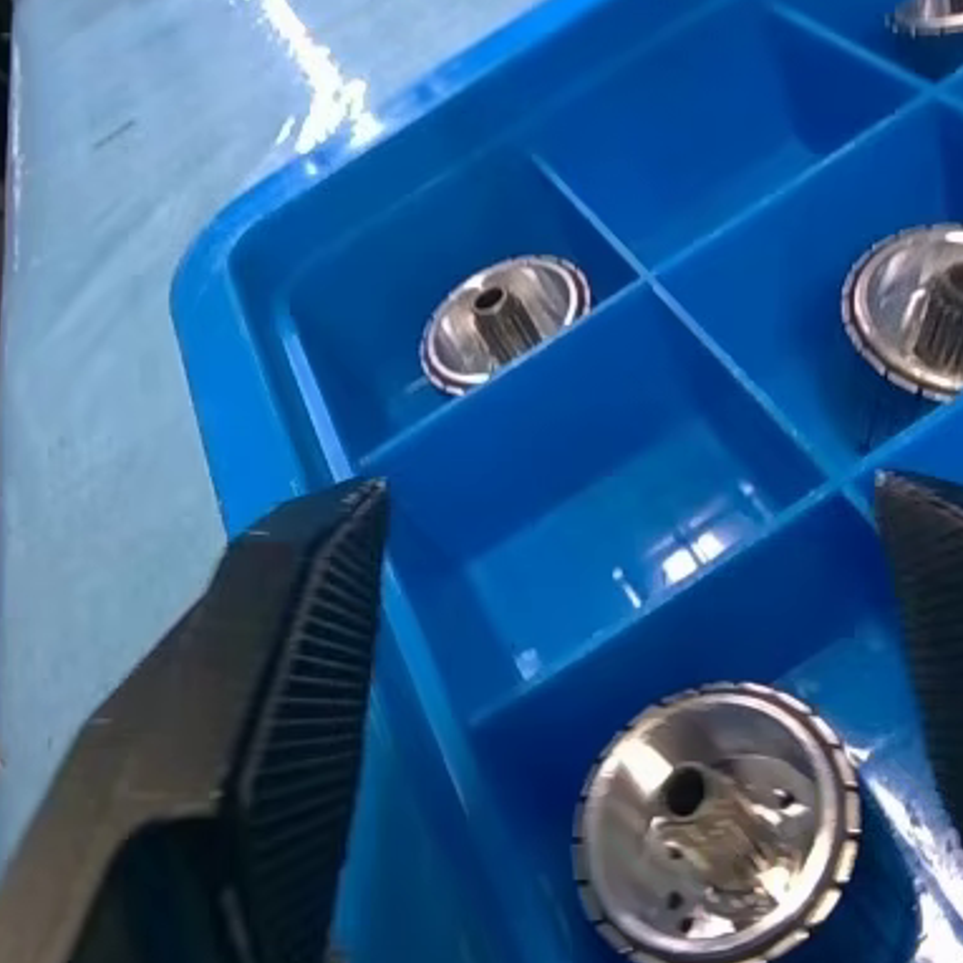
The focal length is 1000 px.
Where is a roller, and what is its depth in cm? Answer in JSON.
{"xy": [714, 825], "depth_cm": 11.9}
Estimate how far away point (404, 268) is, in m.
0.20
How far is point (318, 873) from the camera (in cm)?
7.5
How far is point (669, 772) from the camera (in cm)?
12.4
